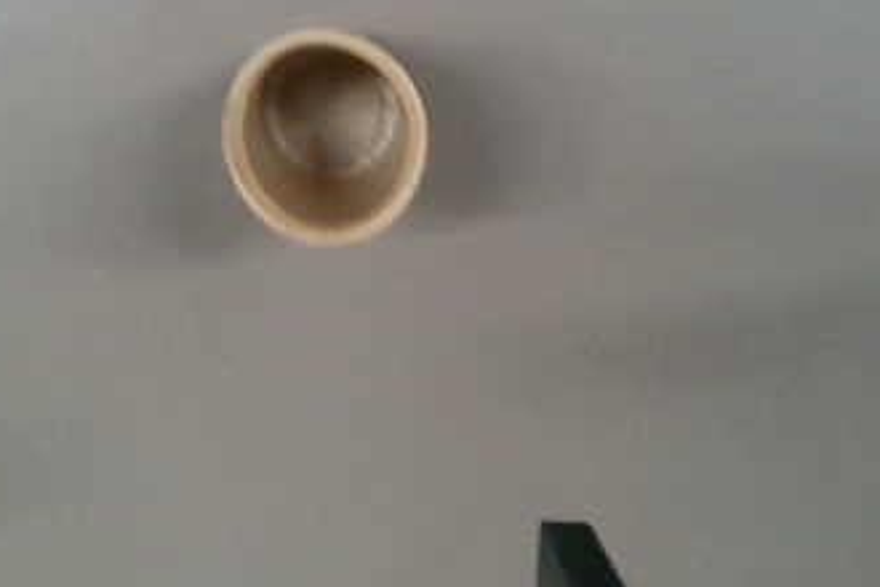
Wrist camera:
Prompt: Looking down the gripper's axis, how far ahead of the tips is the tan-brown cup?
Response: 35.6 centimeters

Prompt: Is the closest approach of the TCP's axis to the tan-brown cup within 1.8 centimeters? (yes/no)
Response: no

